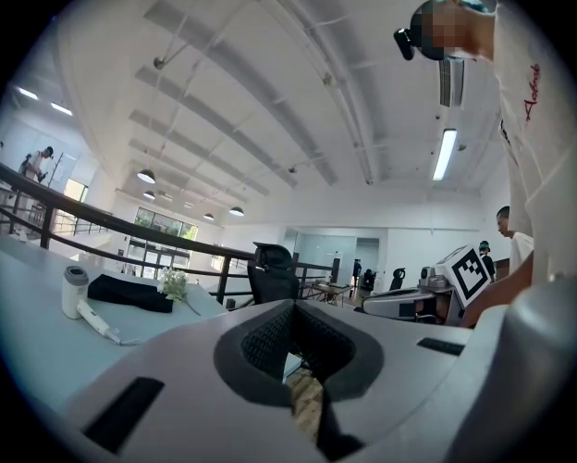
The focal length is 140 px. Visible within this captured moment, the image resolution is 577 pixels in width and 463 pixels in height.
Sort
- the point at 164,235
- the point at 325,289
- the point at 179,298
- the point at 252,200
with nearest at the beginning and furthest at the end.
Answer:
the point at 179,298 → the point at 164,235 → the point at 325,289 → the point at 252,200

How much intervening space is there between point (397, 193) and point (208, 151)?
5702mm

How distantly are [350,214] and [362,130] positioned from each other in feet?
7.155

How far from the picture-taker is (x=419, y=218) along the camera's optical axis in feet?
8.502

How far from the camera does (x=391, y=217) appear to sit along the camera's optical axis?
3001mm

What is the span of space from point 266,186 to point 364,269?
15.980 feet

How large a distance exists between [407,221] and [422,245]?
68.2cm

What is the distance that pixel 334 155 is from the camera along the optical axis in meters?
3.119

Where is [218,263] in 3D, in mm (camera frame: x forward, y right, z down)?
(5839, -3131, 1431)

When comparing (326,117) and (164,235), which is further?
(326,117)

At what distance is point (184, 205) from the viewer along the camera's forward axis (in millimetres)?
5364

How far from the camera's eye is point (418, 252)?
8.250ft

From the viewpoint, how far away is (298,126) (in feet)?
8.392

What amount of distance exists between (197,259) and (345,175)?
21.606ft

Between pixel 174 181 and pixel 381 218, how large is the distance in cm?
733.5

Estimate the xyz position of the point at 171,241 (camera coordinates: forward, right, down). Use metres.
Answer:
(0.820, -0.820, 0.069)

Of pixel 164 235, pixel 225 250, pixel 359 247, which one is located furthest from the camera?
pixel 359 247

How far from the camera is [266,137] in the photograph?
3076 mm

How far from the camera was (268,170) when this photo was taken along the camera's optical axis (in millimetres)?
4340

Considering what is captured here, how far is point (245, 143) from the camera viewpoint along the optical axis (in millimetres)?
3296

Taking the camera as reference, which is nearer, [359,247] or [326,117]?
[326,117]

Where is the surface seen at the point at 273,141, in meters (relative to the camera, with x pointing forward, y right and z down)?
(3.171, -0.400, -2.290)
